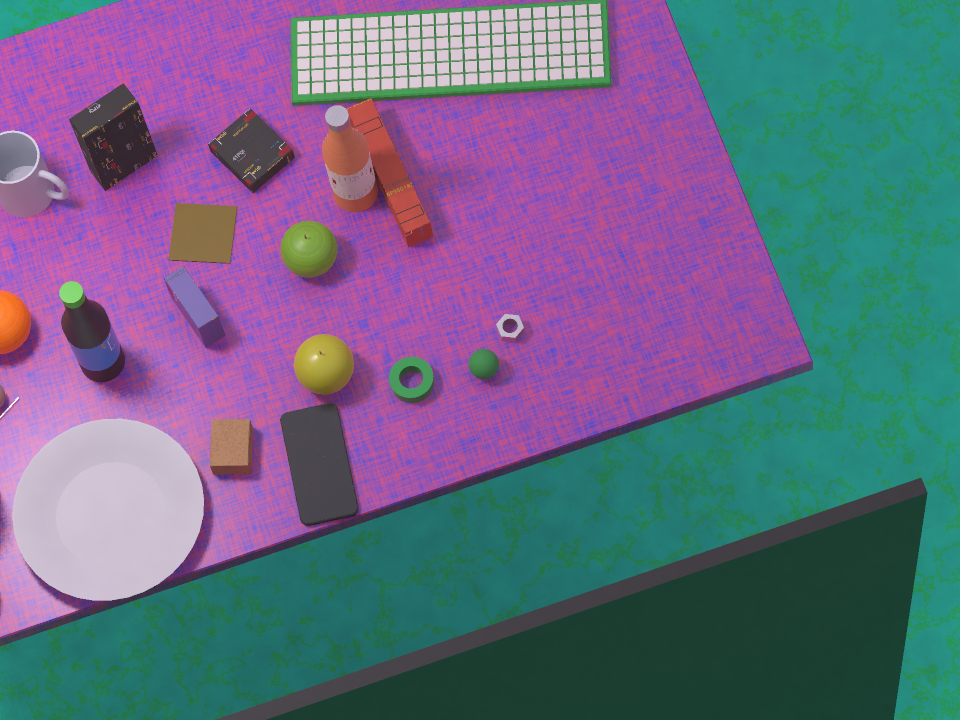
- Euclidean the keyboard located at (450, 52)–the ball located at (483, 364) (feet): 1.5
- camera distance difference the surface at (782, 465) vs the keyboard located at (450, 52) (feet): 2.5
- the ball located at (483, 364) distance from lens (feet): 14.5
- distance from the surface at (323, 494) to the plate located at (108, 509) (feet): 0.9
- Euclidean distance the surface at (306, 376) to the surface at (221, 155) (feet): 1.2
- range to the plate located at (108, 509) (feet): 14.5
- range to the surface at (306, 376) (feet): 14.5
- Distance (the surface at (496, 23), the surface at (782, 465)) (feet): 3.6
